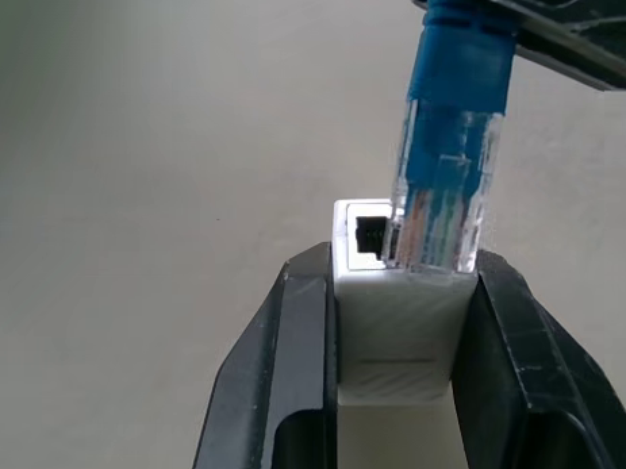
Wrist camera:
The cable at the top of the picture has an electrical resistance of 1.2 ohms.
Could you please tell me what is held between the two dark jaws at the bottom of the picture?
It is a small white block with a square socket in its top, which looks like a network cable coupler.
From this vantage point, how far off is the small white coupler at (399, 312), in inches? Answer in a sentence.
The camera is 3.0 inches from the small white coupler at (399, 312).
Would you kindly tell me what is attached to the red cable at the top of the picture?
The cable is actually blue, not red.
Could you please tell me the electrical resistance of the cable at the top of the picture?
1.2 ohms
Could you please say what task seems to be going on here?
A clear-ended network cable plug seems to be getting lined up with or plugged into a socket.
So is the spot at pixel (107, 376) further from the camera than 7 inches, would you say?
No
